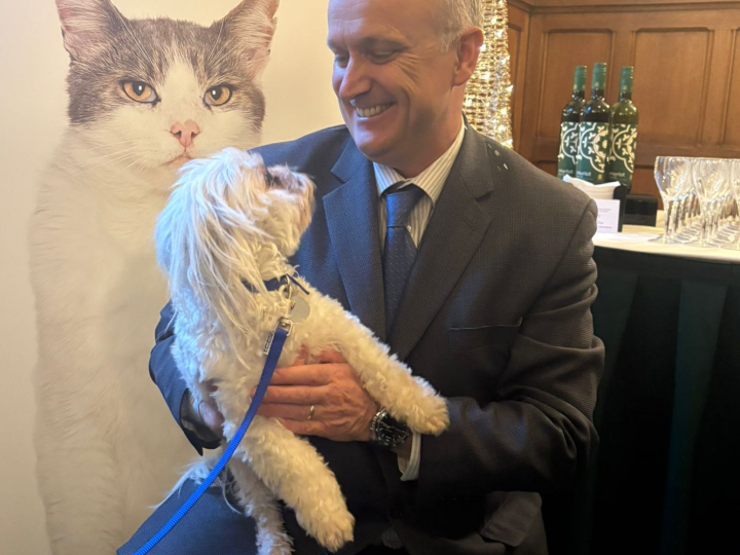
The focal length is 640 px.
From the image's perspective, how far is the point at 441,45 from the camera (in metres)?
1.34

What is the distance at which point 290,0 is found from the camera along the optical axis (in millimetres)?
1868

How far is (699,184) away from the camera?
6.76 feet

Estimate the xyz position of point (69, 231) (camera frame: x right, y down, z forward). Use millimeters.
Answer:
(-704, -107, 1493)

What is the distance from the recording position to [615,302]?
75.8 inches

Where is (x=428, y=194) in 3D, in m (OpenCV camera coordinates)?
(0.13, -0.18, 1.40)

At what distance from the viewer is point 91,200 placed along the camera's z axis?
152cm

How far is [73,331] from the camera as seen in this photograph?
1.54 meters

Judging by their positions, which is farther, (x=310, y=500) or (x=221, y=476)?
(x=221, y=476)

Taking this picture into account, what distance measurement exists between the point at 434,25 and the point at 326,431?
0.84 metres

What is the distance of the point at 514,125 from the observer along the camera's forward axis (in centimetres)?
490

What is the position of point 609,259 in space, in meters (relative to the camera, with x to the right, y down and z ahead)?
(0.74, -0.06, 1.97)

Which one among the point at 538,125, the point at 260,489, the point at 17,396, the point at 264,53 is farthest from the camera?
the point at 538,125

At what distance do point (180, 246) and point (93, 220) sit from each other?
62cm

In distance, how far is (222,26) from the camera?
1.68 meters

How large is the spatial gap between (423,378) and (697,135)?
13.5 feet

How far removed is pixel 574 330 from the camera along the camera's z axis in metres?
1.34

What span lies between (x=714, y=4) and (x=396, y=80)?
4.05m

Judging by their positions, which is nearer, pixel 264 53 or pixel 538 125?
pixel 264 53

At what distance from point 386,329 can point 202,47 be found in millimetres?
889

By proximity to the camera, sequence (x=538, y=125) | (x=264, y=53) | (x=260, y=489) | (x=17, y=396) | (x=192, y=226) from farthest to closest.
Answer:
(x=538, y=125), (x=264, y=53), (x=17, y=396), (x=260, y=489), (x=192, y=226)

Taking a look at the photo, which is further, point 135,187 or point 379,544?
point 135,187

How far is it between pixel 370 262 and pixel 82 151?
0.73 m
